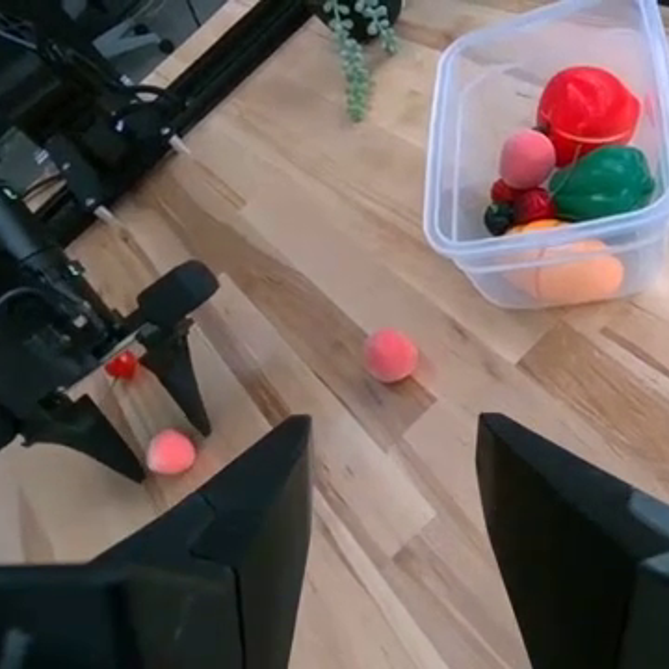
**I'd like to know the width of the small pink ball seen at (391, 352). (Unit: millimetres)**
31 mm

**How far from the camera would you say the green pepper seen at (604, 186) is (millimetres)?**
324 mm

